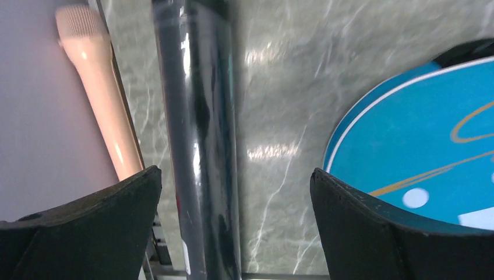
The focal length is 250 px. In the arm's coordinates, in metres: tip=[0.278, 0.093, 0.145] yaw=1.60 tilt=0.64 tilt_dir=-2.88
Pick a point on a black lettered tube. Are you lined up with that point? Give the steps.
Black lettered tube: pixel (191, 20)
Where the gripper would land if lowered vertically: (262, 126)
Error right in the image ≈ -0.050 m
Error up in the image ≈ 0.096 m
Image right, in the arm's axes = (cos(yaw), sin(yaw)) = (cos(1.60), sin(1.60)) = (-0.029, 1.000)
Image up, in the arm's axes = (-sin(yaw), cos(yaw)) = (-1.000, -0.029)
Move = error right × image right + error up × image up = -0.050 × (-0.029, 1.000) + 0.096 × (-1.000, -0.029) = (-0.095, -0.053) m
Goal = tip + move = (0.278, 0.093) + (-0.095, -0.053) = (0.183, 0.040) m
Distance to move = √((-0.095)² + (-0.053)²) = 0.109 m
Lined up (within 0.02 m)? 0.109 ≥ 0.02, so no
